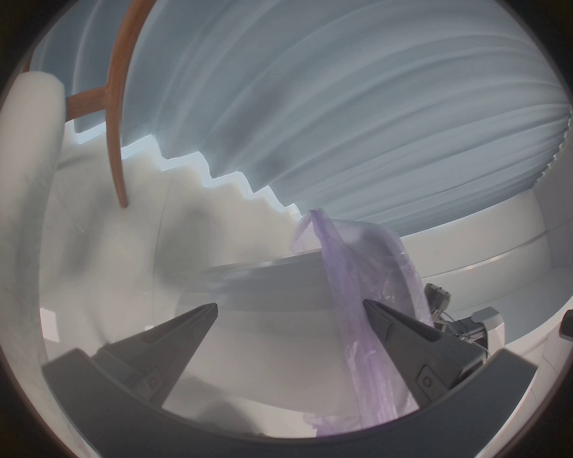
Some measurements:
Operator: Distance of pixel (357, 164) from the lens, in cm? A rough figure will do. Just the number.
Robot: 59
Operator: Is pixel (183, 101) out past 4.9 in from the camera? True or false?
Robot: true
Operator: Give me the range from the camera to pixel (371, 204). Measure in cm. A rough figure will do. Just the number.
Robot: 94
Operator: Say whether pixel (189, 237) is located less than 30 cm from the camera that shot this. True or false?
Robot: false
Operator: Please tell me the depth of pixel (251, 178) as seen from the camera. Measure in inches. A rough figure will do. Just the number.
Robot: 27
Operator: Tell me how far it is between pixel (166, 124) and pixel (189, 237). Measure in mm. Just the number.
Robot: 375
